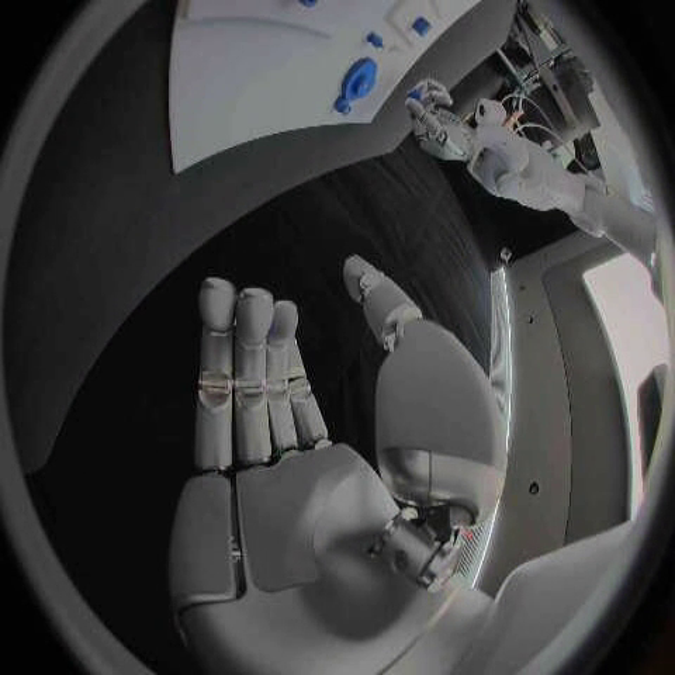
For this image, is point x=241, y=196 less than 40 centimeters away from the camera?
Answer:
Yes
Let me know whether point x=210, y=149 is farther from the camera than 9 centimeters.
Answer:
Yes
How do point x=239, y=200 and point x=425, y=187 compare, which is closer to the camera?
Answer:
point x=239, y=200
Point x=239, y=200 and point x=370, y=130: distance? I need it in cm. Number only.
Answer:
36.7
